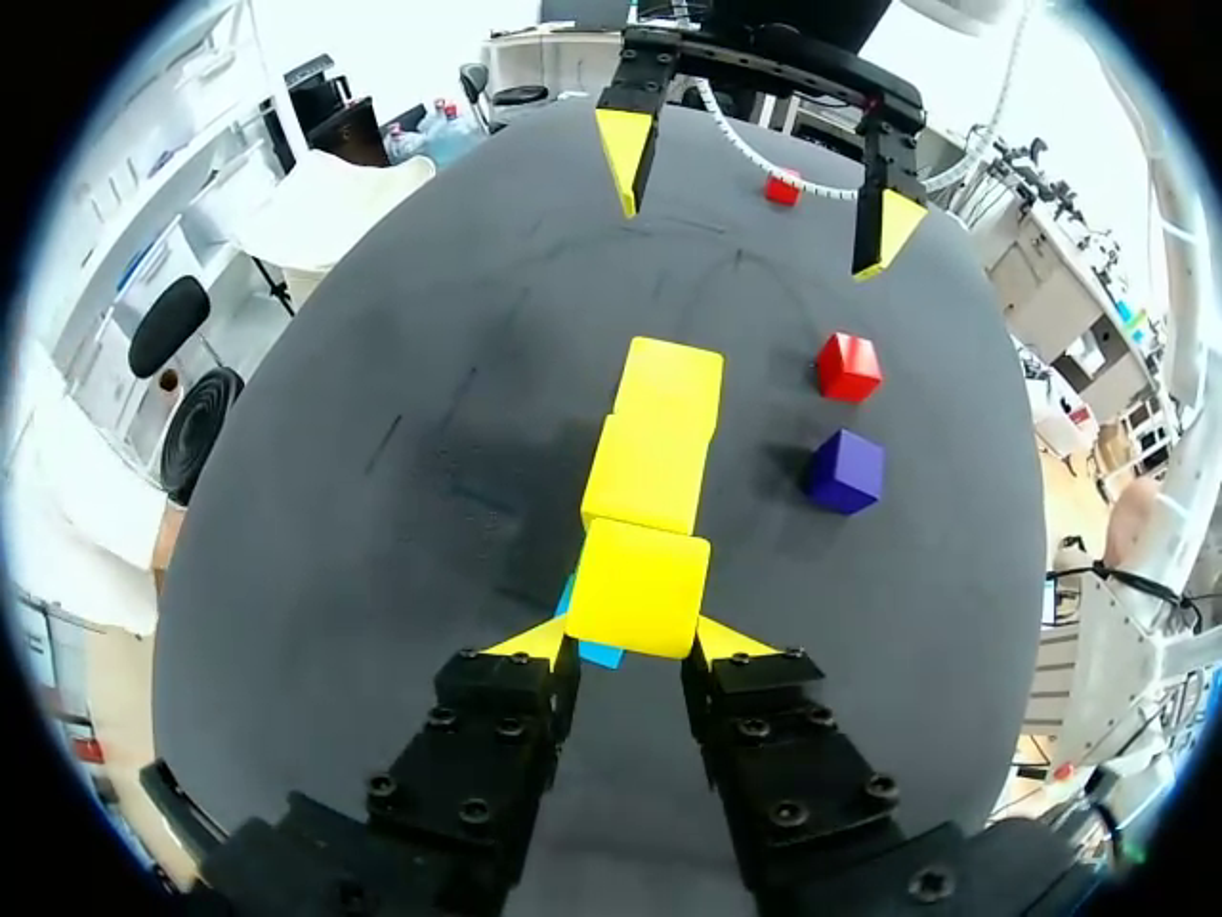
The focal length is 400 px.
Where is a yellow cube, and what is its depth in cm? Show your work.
Location: (638, 587)
Edges: (576, 576), (699, 601)
Apparent span = sqrt((699 - 576)^2 + (601 - 576)^2) = 126 px
True span ≈ 3.1 cm
Distance = focal length * true span / apparent span = 400 * 3.1 / 126 = 9.8 cm
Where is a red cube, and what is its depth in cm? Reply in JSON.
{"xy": [778, 191], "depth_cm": 31.3}
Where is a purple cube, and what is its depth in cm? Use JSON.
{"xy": [842, 482], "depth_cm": 18.0}
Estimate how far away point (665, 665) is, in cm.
17.2
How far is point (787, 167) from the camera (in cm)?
37.0
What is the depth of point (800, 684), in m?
0.067
